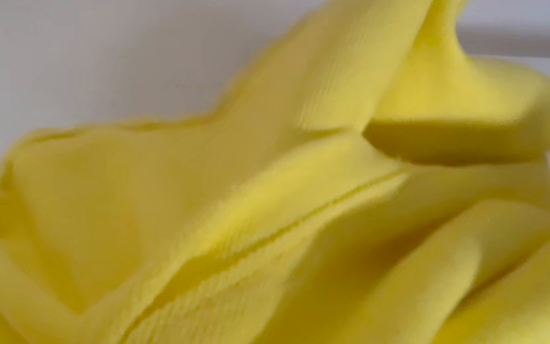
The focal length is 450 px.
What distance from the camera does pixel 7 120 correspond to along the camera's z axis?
1.293 feet

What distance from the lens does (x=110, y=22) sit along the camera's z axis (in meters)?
0.448

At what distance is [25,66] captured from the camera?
41.7 centimetres

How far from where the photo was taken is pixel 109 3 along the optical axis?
45.5 centimetres

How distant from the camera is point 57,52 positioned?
16.84 inches

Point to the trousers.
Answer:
(259, 319)
